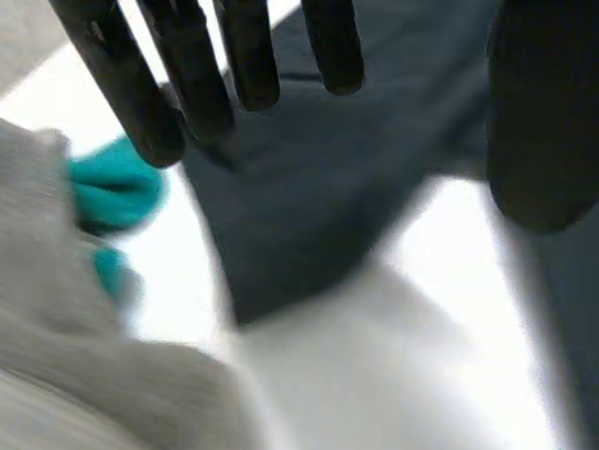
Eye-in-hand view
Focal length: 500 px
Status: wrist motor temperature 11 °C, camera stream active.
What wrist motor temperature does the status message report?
11 °C
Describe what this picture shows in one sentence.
A blurry close-up shows black robotic fingers above a dark piece of fabric on a bright white surface, with grey and teal cloth-like material at the left.
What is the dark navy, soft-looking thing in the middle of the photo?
It is a piece of dark fabric, possibly a garment.
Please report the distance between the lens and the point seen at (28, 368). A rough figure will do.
The depth is 23 cm.
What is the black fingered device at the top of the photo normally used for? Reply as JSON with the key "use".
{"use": "grasping and handling objects"}
